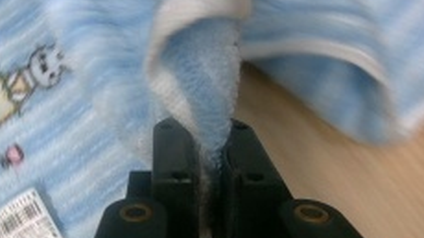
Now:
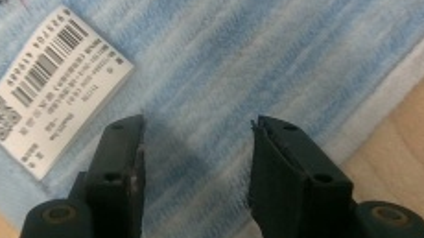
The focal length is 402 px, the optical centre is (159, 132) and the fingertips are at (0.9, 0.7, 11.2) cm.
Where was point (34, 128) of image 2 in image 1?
out of view
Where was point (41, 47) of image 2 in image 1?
[12, 210]
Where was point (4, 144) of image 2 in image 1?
out of view
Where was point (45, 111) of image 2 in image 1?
out of view
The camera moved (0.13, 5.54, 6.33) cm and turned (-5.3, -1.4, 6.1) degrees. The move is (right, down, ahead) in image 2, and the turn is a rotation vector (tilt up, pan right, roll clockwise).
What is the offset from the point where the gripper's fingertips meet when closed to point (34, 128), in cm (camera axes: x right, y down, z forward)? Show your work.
Match in image 1: out of view, so can't triangulate
Depth ~ 11.8 cm
Right of the camera = (x - centre x) * depth / focal length = (34 - 159) * 11.8 / 402 = -3.7 cm
Down from the camera = (y - centre y) * depth / focal length = (128 - 132) * 11.8 / 402 = -0.1 cm
Offset = (right, down, depth) - fingertips = (-3.7, -0.1, 11.8) - (0.9, 0.7, 11.2) = (-4.6, -0.8, 0.6) cm
Between the fingers? maybe
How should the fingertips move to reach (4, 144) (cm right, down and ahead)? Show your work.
Match in image 1: out of view, so can't triangulate
Depth ~ 11.8 cm
Right of the camera = (x - centre x) * depth / focal length = (4 - 159) * 11.8 / 402 = -4.5 cm
Down from the camera = (y - centre y) * depth / focal length = (144 - 132) * 11.8 / 402 = 0.4 cm
Offset = (right, down, depth) - fingertips = (-4.5, 0.4, 11.8) - (0.9, 0.7, 11.2) = (-5.4, -0.3, 0.6) cm
Between the fingers? no
